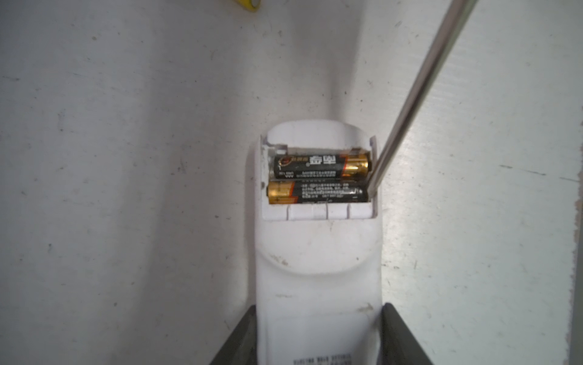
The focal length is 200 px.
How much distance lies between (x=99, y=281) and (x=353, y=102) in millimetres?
151

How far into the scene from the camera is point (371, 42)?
0.11 metres

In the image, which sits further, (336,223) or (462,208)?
(462,208)

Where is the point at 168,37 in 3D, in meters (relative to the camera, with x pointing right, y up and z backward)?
(-0.076, 0.079, -0.108)

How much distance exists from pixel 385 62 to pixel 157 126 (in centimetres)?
12.3

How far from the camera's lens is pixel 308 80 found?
0.11 metres

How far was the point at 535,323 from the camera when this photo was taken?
0.10 meters

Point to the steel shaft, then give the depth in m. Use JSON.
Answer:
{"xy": [419, 88], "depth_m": 0.053}

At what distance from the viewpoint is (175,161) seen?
0.340ft

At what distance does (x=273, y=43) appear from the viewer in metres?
0.11

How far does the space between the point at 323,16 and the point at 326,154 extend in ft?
0.25

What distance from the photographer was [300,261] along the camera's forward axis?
83mm

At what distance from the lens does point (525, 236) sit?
10.5cm

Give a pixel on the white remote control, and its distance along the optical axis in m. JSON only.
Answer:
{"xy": [318, 271], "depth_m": 0.083}

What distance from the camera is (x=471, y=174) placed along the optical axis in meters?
0.11

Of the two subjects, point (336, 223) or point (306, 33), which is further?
point (306, 33)

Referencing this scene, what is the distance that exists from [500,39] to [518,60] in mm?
14

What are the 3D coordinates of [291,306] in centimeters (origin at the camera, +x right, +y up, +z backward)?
(-0.8, -4.1, -8.2)
